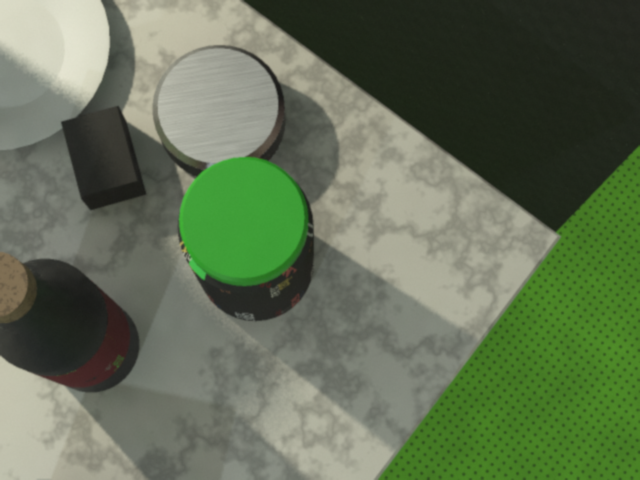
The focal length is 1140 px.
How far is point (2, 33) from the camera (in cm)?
77.3
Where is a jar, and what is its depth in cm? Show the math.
Position in the image: (248, 237)
Opposite edges: (178, 238), (313, 238)
Apparent size = 313 - 178 = 135 px
True size ≈ 7.4 cm
Depth = focal length * true size / apparent size = 1140 * 7.4 / 135 = 62.5 cm
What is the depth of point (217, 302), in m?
0.70
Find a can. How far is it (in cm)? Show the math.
Position in the image: (218, 108)
Opposite edges: (154, 121), (282, 93)
Apparent size = sqrt((282 - 154)^2 + (121 - 93)^2) = 131 px
True size ≈ 8.4 cm
Depth = focal length * true size / apparent size = 1140 * 8.4 / 131 = 73.1 cm
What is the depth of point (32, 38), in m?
0.77
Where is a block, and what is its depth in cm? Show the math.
Position in the image: (103, 158)
Opposite edges: (90, 113), (115, 202)
Apparent size = sqrt((115 - 90)^2 + (202 - 113)^2) = 92 px
True size ≈ 5.9 cm
Depth = focal length * true size / apparent size = 1140 * 5.9 / 92 = 73.1 cm
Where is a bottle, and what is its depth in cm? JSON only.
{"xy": [63, 326], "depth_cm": 56.9}
